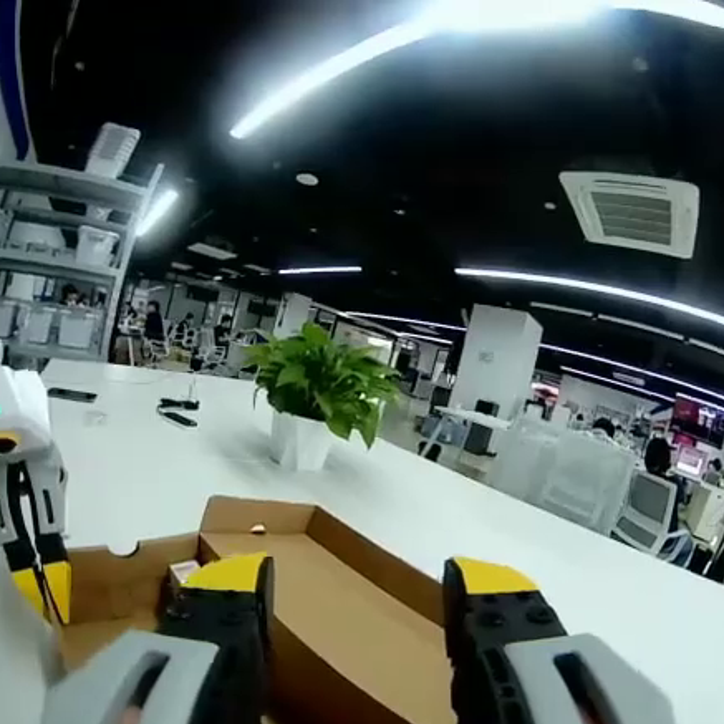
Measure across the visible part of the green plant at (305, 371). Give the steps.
True size: about 32.0 cm
Endpoints: (253, 346), (378, 406)
Apparent size = sqrt((378 - 253)^2 + (406 - 346)^2) = 139 px
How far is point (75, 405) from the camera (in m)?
0.717
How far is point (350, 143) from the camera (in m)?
2.173
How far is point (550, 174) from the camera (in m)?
1.725
